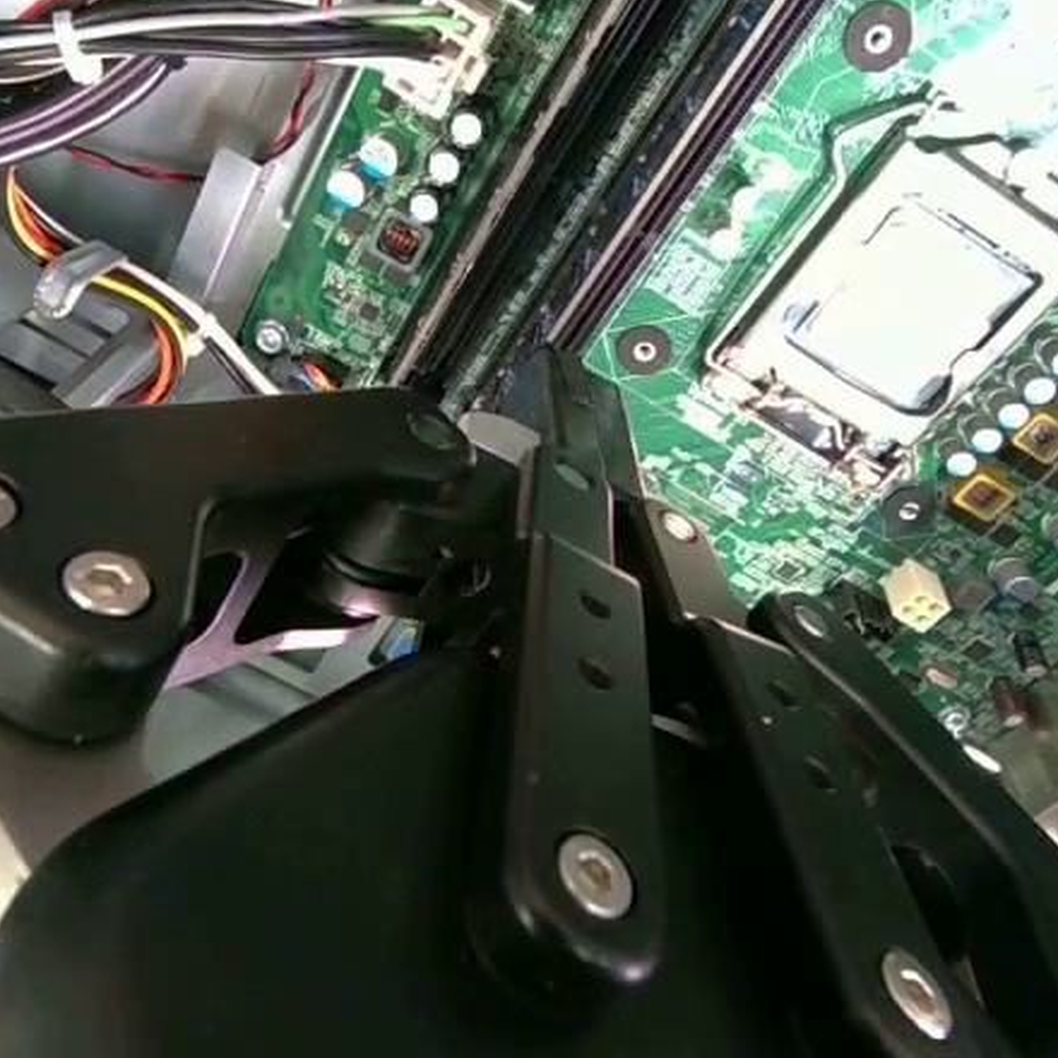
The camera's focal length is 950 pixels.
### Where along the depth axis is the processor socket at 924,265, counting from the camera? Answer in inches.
7.4

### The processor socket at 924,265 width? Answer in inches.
2.6

